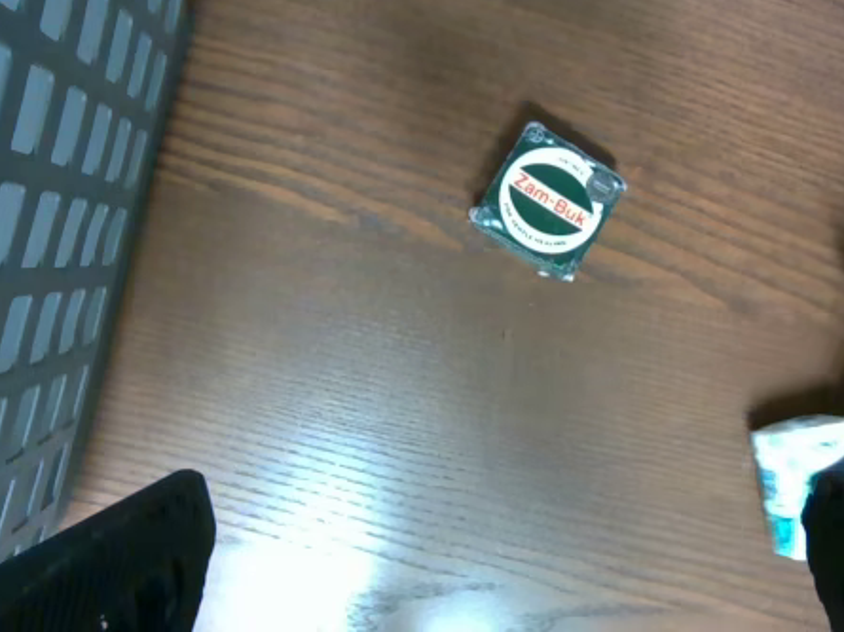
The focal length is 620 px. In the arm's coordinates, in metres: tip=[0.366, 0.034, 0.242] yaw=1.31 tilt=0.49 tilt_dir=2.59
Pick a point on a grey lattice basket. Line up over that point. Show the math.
Grey lattice basket: at (36, 31)
Going straight down, the gripper lands at: (432, 359)
Gap right in the picture ≈ -0.121 m
Gap up in the picture ≈ 0.108 m
Picture right, in the arm's axes = (cos(yaw), sin(yaw)) = (cos(1.31), sin(1.31)) = (0.258, 0.966)
Picture up, in the arm's axes = (-sin(yaw), cos(yaw)) = (-0.966, 0.258)
Move = gap right × picture right + gap up × picture up = -0.121 × (0.258, 0.966) + 0.108 × (-0.966, 0.258) = (-0.136, -0.089) m
Target = tip + move = (0.366, 0.034) + (-0.136, -0.089) = (0.230, -0.055) m
Distance to move = √((-0.136)² + (-0.089)²) = 0.163 m
Lined up before the move (within 0.02 m)? 0.163 ≥ 0.02, so no
